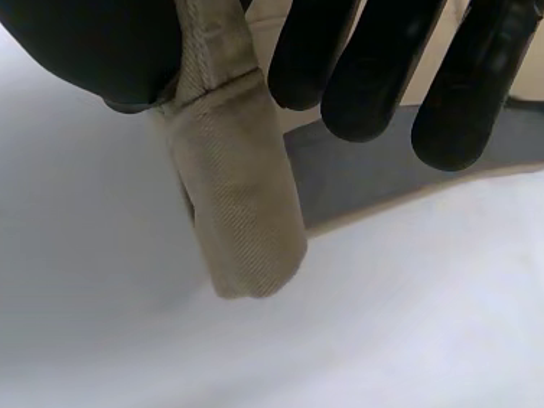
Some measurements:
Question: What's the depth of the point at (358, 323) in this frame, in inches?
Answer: Somewhere near 9.2 inches.

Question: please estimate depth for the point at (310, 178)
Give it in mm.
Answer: Roughly 230 millimetres from the viewpoint.

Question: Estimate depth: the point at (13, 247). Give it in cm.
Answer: That's 20.2 centimetres.

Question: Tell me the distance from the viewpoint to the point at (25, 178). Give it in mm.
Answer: It's 203 millimetres away.

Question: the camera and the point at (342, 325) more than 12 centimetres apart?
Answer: Yes

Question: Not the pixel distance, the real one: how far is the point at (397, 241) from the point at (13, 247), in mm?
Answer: Roughly 150 millimetres in a straight line.

